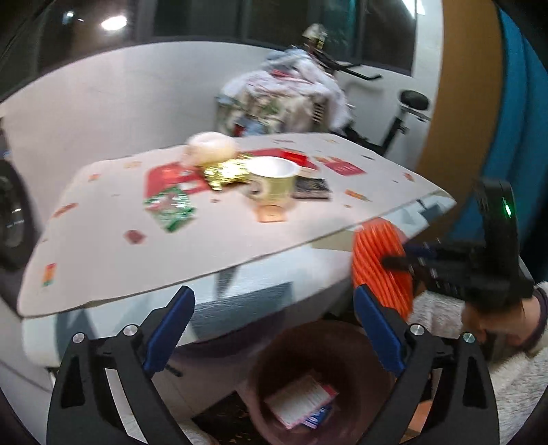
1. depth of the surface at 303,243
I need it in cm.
The camera is 27.4 centimeters from the surface at 303,243.
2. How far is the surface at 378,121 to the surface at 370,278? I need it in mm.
The distance is about 1558 millimeters.
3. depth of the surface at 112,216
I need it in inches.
The surface at 112,216 sits about 11.0 inches away.
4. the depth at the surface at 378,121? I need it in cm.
I'd say 130.6 centimeters.
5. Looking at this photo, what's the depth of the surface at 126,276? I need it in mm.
The depth is 200 millimeters.
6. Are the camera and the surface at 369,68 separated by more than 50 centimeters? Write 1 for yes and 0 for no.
1
